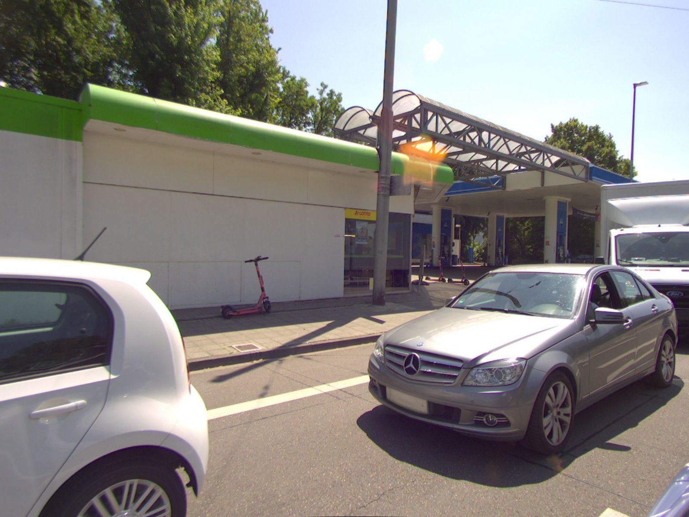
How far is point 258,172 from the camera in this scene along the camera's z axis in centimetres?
1009

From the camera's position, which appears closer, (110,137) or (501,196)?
(110,137)

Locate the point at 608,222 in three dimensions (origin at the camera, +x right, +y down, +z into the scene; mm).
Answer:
(6569, -862, 10437)

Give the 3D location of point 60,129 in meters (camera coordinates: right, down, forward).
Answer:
(-4.92, -2.15, 7.52)

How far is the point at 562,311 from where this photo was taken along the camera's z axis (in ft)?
15.4

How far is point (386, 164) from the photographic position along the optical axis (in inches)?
426

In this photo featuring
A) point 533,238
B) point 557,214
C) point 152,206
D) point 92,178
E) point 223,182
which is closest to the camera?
point 92,178

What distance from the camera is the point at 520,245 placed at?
59174 mm

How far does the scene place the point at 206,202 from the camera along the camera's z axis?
939 centimetres

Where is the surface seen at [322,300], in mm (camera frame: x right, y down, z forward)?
(-558, 1045, 11191)

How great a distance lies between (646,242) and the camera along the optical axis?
984cm

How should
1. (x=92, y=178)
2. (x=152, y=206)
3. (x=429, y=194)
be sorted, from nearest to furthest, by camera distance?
(x=92, y=178), (x=152, y=206), (x=429, y=194)

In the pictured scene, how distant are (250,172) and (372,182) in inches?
148

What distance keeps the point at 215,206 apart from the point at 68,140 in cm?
289

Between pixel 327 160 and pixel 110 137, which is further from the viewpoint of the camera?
pixel 327 160

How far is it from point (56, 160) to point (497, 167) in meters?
16.7

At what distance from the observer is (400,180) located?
10983 millimetres

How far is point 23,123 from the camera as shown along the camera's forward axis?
23.7 feet

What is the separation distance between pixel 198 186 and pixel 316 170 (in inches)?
123

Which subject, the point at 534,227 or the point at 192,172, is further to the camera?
the point at 534,227

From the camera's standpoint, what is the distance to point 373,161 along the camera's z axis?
10.7 metres

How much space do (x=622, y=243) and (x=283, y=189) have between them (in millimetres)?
7591

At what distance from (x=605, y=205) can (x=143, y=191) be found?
35.0ft
